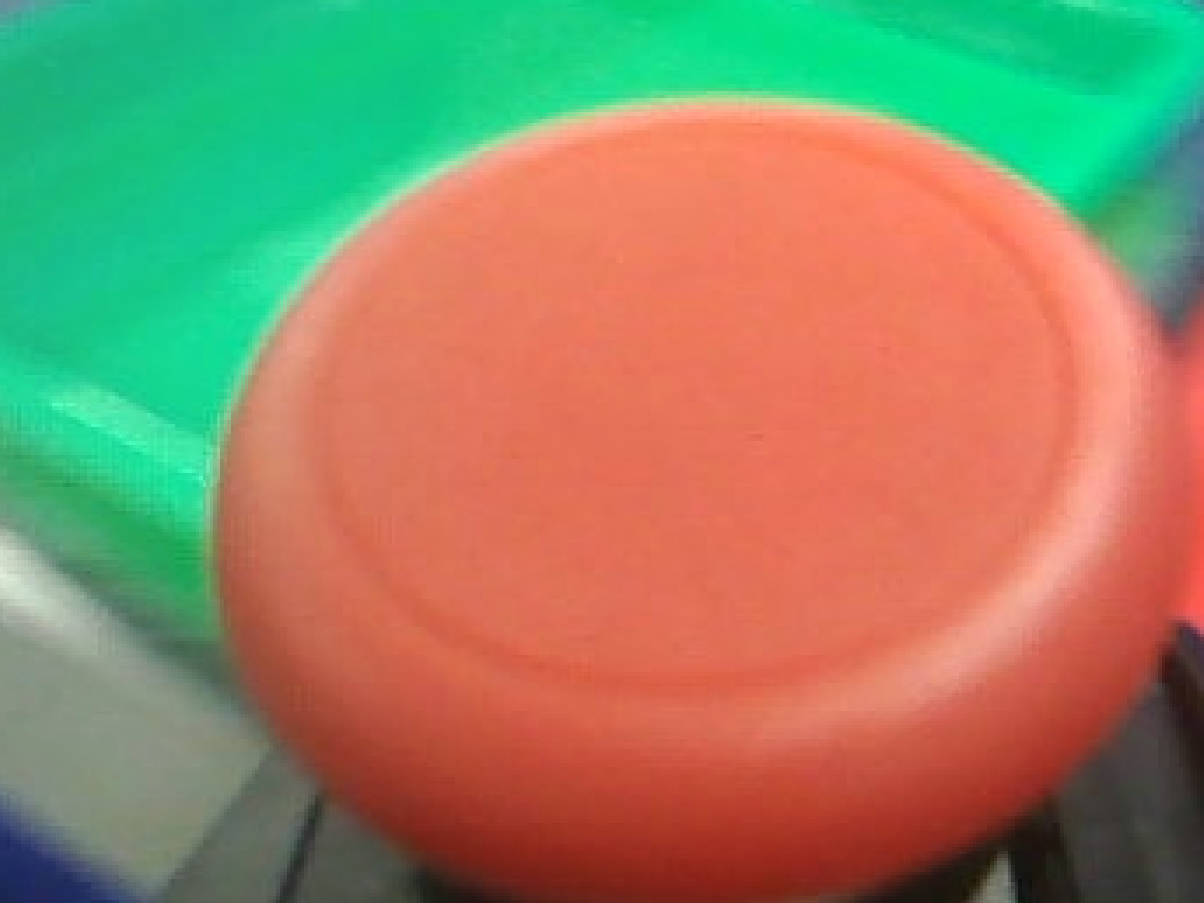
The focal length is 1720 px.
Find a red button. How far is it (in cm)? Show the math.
Pixel: (705, 530)
Edge pixels: (218, 507), (1184, 507)
Size in the image = 1184 - 218 = 966 px
Real size: about 4.3 cm
Depth = focal length * real size / size in the image = 1720 * 4.3 / 966 = 7.7 cm
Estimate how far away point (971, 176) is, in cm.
8.8
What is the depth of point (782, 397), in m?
0.077
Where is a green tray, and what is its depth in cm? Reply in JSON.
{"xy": [43, 225], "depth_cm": 41.3}
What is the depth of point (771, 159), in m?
0.089
